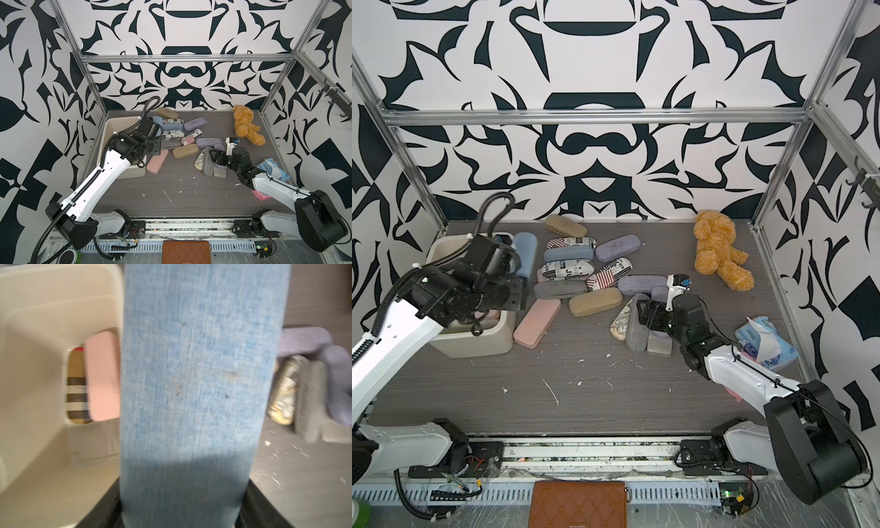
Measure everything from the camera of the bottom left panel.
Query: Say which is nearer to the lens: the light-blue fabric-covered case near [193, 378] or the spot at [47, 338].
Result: The light-blue fabric-covered case near [193, 378].
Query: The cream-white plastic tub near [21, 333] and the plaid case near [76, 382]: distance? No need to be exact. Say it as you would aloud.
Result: One hundred twenty millimetres.
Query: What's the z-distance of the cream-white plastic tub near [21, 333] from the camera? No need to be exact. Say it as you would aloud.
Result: Two hundred fifty-six millimetres.
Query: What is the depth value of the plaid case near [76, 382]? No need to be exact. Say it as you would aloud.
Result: Three hundred forty-four millimetres.
